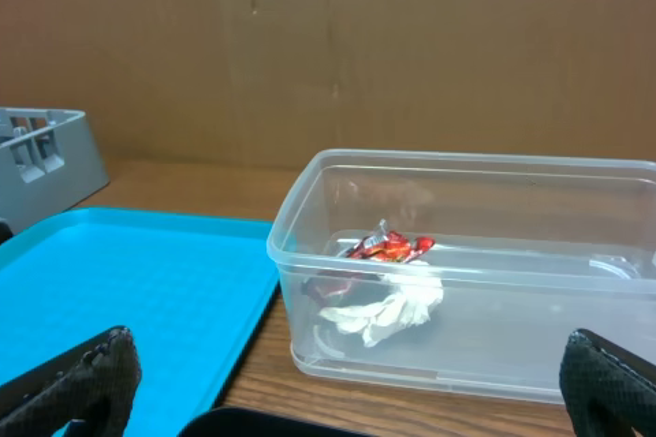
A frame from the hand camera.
fingertips to the white tissue, forward component along the gripper's axis only?
around 0.155m
How far must the arm move sideways so the gripper is aligned with the white tissue?
0.016m right
